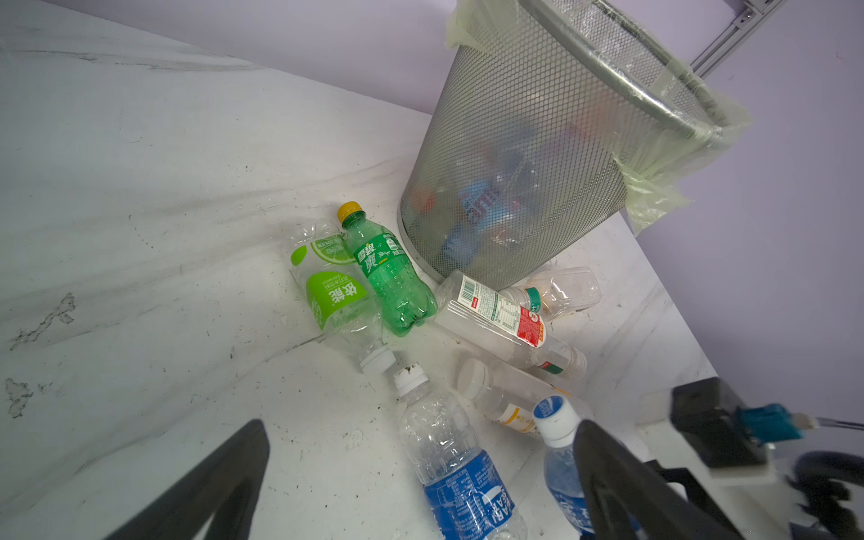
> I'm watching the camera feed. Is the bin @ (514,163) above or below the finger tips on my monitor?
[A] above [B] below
A
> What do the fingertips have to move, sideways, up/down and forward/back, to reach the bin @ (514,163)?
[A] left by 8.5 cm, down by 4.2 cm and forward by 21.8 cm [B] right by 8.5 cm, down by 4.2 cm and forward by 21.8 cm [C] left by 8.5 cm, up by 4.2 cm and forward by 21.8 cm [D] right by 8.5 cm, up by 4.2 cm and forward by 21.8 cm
D
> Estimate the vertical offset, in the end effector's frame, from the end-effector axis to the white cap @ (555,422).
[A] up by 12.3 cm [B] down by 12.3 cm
B
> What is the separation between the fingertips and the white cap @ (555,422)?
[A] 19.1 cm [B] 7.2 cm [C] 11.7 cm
A
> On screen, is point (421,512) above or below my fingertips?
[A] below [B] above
A
